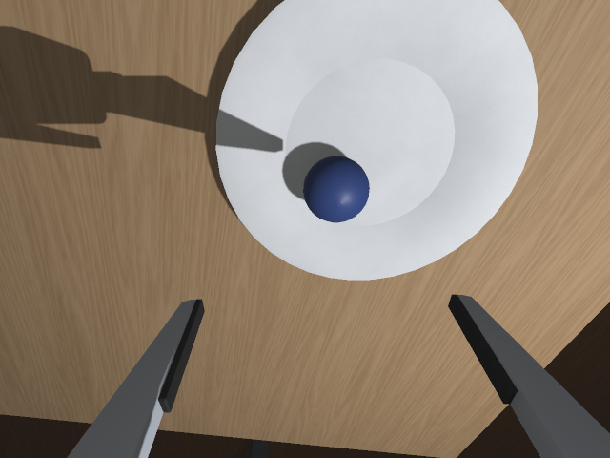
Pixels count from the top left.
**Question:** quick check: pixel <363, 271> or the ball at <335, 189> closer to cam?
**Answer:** The ball at <335, 189>

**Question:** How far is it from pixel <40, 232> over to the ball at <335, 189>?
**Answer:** ~23.6 centimeters

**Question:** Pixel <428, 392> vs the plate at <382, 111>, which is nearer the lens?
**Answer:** The plate at <382, 111>

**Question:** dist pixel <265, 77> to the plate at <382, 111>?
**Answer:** ~7.6 centimeters

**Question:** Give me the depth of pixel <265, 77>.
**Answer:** ~18.2 centimeters

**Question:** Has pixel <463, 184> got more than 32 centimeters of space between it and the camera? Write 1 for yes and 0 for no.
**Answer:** 0

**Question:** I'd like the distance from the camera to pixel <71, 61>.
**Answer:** ~18.8 centimeters

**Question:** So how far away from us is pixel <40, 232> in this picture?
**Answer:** ~24.9 centimeters

